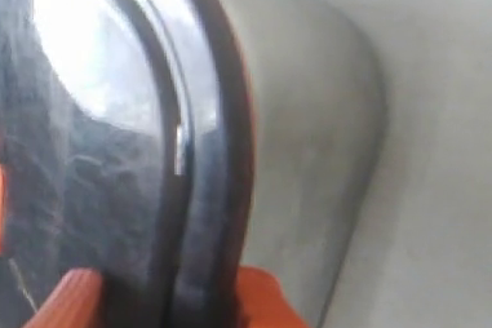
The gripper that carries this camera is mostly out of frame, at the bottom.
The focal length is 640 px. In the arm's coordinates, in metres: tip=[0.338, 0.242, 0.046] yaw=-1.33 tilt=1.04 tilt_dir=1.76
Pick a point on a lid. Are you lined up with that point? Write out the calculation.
Lid: at (120, 122)
Going straight down, the gripper lands at: (407, 241)
Gap right in the image: about -0.002 m
Gap up in the image: about 0.039 m
Image right, in the arm's axes = (cos(yaw), sin(yaw)) = (cos(-1.33), sin(-1.33)) = (0.238, -0.971)
Image up, in the arm's axes = (-sin(yaw), cos(yaw)) = (0.971, 0.238)
Move = gap right * image right + gap up * image up = -0.002 * (0.238, -0.971) + 0.039 * (0.971, 0.238) = (0.037, 0.011) m
New position = tip + move = (0.338, 0.242) + (0.037, 0.011) = (0.375, 0.253) m
Distance to move = sqrt(0.037^2 + 0.011^2) = 0.039 m
Lined up (within 0.02 m)? 0.039 >= 0.02, so no
